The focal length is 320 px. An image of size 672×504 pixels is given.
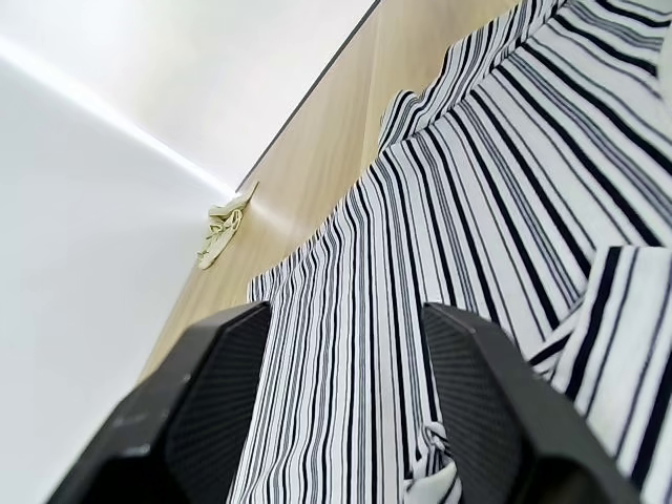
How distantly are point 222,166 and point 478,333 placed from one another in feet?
3.207

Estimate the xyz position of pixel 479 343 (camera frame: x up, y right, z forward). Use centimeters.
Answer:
(-1.5, 3.0, 6.9)

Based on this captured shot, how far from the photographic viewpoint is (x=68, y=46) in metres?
0.700

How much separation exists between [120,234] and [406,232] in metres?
0.782

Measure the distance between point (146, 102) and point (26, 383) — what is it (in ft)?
2.199

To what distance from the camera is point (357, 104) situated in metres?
0.424

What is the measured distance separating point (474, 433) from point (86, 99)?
1068 millimetres

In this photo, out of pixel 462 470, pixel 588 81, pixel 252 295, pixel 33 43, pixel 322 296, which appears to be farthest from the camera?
pixel 33 43

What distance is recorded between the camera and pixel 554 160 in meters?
0.151

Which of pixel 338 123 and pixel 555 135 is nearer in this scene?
pixel 555 135

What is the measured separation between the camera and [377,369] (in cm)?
17.6

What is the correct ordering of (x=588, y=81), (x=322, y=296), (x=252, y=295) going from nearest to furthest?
(x=588, y=81) → (x=322, y=296) → (x=252, y=295)

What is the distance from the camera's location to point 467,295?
0.153 meters

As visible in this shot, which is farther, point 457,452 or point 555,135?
point 555,135

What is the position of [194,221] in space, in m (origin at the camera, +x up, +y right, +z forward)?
(0.149, -0.403, 0.884)

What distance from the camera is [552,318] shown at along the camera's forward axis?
0.120 m

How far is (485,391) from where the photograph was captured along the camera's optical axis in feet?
0.208

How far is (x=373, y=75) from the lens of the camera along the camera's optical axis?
0.435 m

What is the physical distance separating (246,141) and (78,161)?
38.6 centimetres

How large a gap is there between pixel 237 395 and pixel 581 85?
0.686ft

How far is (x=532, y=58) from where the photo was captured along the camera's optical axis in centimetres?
19.7

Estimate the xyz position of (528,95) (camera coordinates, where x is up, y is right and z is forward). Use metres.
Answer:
(0.105, 0.110, 0.185)

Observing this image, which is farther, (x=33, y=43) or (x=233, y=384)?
(x=33, y=43)
